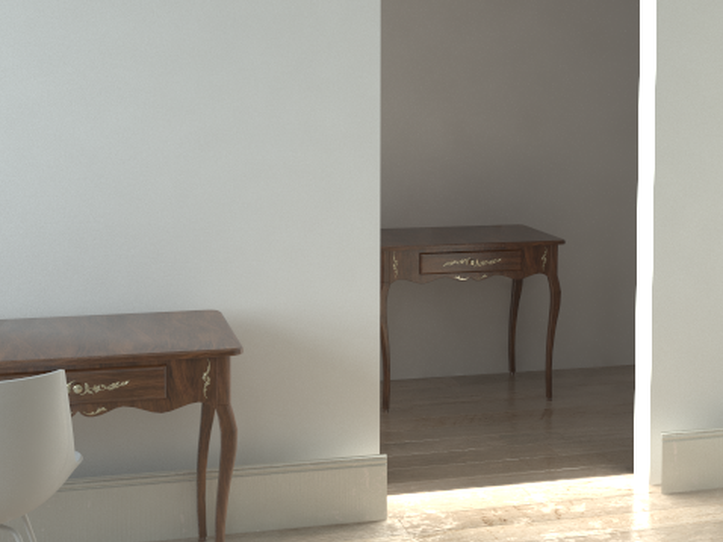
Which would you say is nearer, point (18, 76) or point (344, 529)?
point (18, 76)

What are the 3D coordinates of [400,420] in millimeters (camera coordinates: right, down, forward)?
(151, 568, 5225)

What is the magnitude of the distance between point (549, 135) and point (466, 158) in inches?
15.6

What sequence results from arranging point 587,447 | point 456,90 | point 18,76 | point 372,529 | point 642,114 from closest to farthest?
point 18,76 → point 372,529 → point 642,114 → point 587,447 → point 456,90

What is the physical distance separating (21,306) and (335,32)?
119 cm

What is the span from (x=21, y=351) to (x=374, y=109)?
4.17 ft

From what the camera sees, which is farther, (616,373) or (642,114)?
(616,373)

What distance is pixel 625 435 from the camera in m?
4.97

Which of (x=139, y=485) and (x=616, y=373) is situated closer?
(x=139, y=485)

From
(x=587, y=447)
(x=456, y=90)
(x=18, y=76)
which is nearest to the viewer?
(x=18, y=76)

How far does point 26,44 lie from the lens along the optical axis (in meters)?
3.78

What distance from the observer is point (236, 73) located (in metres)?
3.92

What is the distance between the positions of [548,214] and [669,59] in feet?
5.81

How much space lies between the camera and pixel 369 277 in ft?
13.4

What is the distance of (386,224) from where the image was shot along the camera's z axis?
5758 millimetres

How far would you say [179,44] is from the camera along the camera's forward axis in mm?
3868

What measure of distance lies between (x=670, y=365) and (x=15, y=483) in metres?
2.24

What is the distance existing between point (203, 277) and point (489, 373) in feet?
7.43

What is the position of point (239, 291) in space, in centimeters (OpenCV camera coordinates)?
(-36, 6, 401)

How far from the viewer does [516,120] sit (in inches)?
229

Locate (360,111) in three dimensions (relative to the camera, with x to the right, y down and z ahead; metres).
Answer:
(0.00, -0.48, 4.01)

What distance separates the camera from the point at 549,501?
4.25m

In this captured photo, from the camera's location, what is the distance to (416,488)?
441 centimetres
